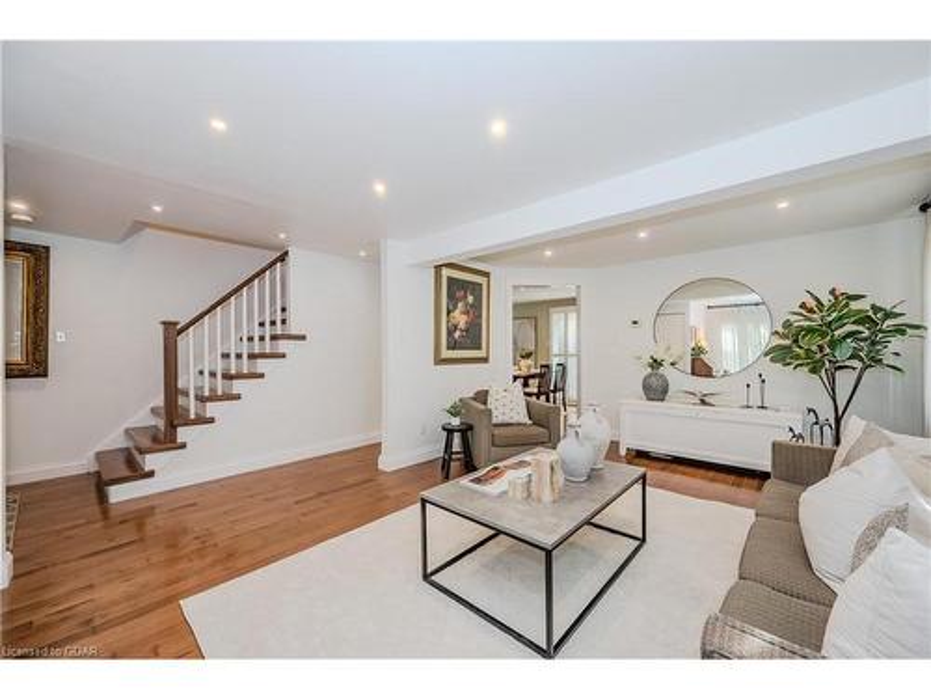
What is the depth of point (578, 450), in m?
2.164
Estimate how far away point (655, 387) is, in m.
4.322
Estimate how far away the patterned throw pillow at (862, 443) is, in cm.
176.3
